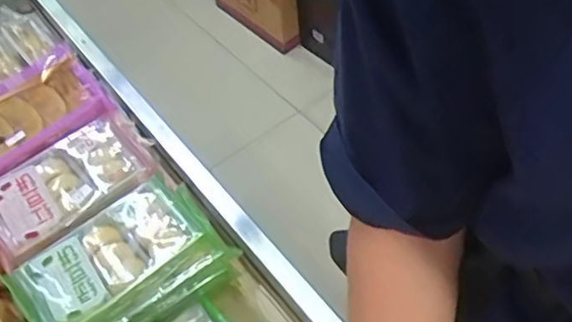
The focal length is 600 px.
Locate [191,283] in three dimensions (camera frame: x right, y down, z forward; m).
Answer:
(-0.096, 0.124, 0.614)

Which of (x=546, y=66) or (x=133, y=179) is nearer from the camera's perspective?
(x=546, y=66)

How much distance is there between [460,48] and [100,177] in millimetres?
441

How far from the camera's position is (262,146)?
178.6cm

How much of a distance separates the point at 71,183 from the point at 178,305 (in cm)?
16.7

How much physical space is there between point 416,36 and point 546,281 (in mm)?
158

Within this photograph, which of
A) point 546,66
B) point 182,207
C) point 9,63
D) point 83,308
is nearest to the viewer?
point 546,66

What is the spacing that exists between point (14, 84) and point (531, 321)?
0.582 metres

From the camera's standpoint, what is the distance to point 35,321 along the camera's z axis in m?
0.551

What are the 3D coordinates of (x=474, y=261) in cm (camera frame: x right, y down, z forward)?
(12.9, 6.9, 41.2)

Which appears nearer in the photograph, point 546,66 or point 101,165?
point 546,66

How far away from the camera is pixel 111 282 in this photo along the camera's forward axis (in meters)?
0.559

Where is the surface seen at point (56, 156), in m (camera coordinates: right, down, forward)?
(-0.243, -0.004, 0.638)

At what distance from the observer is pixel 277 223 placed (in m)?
1.793

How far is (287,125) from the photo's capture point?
1820mm

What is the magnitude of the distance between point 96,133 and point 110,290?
0.181m

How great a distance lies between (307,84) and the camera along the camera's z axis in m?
2.152

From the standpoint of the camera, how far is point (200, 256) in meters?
0.600

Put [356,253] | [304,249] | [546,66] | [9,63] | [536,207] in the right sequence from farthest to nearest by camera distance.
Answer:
1. [304,249]
2. [9,63]
3. [356,253]
4. [536,207]
5. [546,66]

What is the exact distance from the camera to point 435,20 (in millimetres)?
270

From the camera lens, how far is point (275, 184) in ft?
5.849

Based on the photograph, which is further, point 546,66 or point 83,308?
point 83,308

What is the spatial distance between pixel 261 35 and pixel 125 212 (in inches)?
63.35
